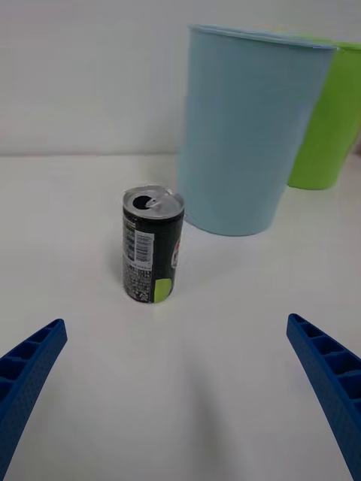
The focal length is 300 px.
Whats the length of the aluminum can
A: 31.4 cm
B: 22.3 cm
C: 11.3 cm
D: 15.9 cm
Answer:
C
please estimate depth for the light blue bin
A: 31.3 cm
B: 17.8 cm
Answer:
A
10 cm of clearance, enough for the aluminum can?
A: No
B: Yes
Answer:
B
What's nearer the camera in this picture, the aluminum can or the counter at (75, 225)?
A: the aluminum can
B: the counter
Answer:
A
